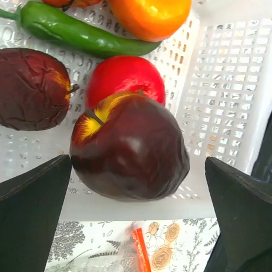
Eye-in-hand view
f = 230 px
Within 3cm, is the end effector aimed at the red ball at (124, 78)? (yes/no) yes
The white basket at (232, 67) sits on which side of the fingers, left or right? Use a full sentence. Relative to the gripper, the white basket at (232, 67) is on the right.
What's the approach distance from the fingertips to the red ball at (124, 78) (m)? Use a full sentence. Along the gripper's pointing direction, the red ball at (124, 78) lies ahead of the fingertips by 0.077m.
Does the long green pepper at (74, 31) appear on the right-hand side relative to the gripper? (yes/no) no
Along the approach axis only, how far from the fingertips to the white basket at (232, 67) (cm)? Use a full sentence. For the fingertips to be even with the white basket at (232, 67), the arm must advance 14.6cm.
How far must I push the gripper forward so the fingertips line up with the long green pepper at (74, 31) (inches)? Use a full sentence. The approach-axis offset between the TCP and the long green pepper at (74, 31) is 4.3in.
